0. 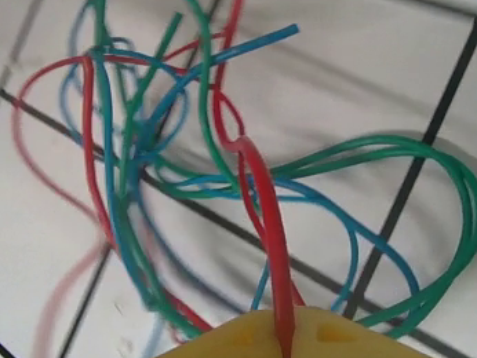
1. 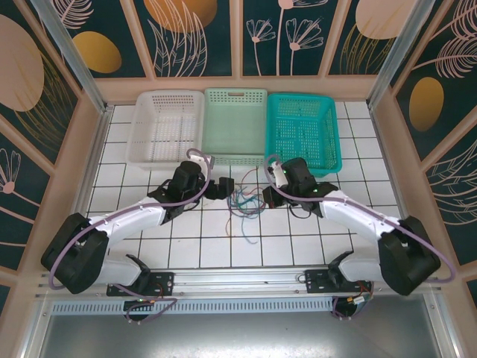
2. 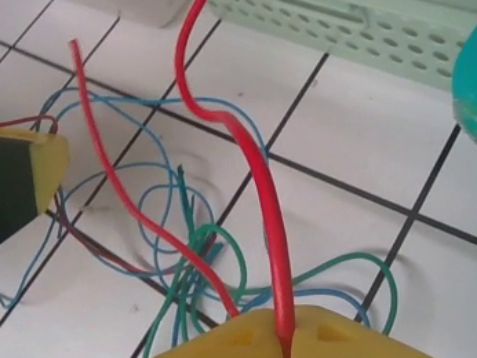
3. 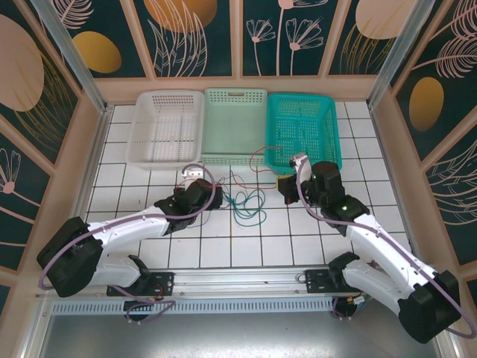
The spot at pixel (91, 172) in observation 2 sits 15.2 inches from the camera.
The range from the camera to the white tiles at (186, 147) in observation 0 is 8.5 inches.
